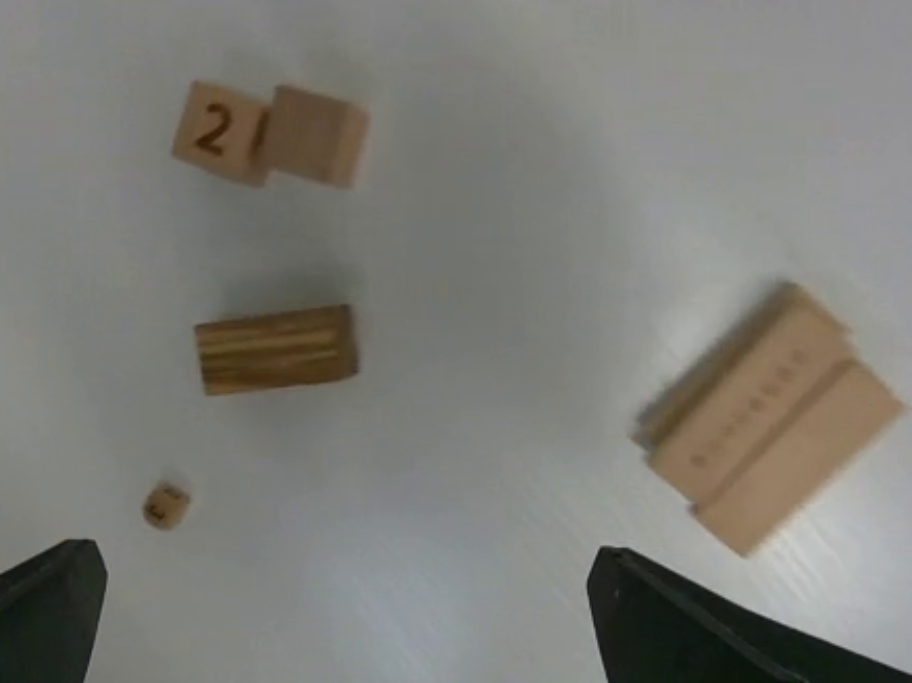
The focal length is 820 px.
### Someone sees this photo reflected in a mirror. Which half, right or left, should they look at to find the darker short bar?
Right

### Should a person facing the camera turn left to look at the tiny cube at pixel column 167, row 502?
No

